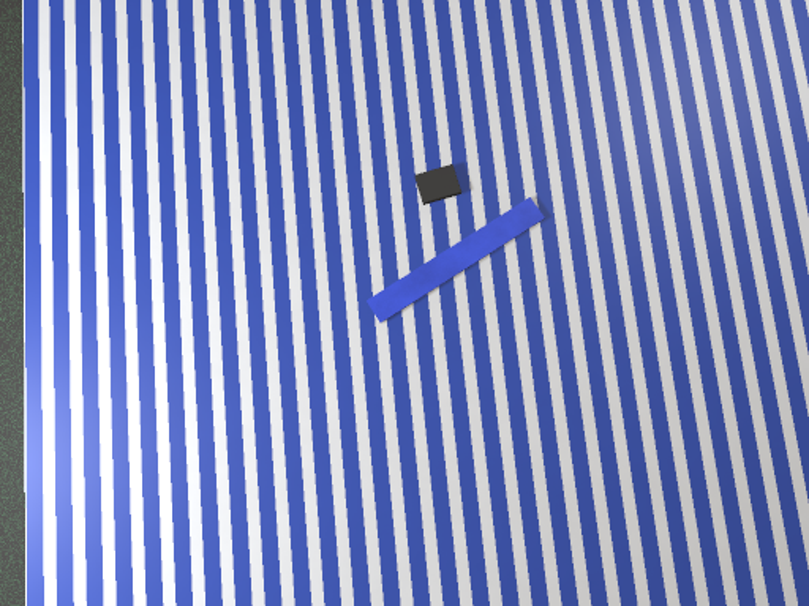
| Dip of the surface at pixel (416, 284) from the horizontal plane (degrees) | 0 degrees |
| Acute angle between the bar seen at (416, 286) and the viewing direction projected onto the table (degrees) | 56 degrees |
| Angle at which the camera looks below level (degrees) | 82 degrees |
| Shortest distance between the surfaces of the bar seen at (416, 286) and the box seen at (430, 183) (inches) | 2 in |
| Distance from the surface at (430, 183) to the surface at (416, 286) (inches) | 5 in |
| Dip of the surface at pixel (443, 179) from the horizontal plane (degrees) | 0 degrees |
